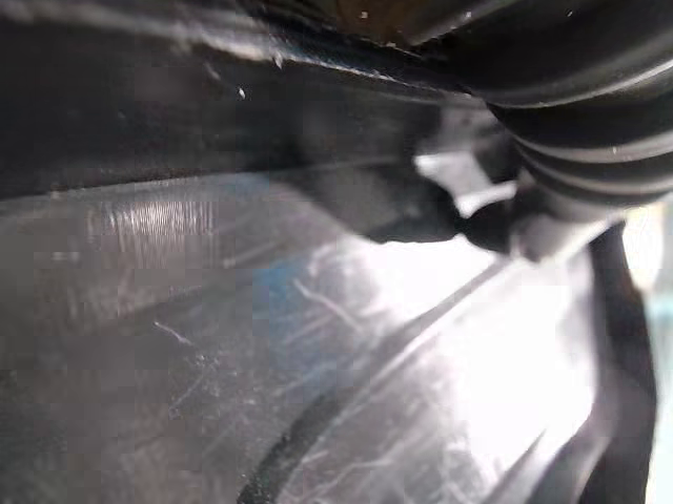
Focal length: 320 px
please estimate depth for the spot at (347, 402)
3.6 inches
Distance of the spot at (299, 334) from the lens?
3.5 inches
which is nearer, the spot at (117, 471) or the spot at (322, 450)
the spot at (117, 471)
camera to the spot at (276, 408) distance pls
3.1 inches
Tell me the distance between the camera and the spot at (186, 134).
2.4 inches
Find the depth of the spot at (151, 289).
2.5 inches
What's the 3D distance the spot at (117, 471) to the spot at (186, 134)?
2.6 inches
